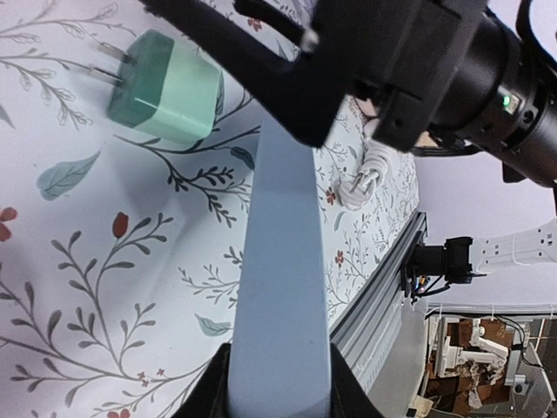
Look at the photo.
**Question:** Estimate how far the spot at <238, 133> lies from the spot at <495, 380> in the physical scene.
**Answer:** About 468.1 centimeters, straight-line.

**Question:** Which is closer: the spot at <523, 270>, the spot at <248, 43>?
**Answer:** the spot at <248, 43>

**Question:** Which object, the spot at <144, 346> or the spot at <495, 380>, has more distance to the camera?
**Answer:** The more distant is the spot at <495, 380>.

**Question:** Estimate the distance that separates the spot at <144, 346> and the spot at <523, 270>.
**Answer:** About 84.5 centimeters, straight-line.

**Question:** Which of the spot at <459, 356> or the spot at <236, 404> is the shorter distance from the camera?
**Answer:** The spot at <236, 404>, by the look of it.

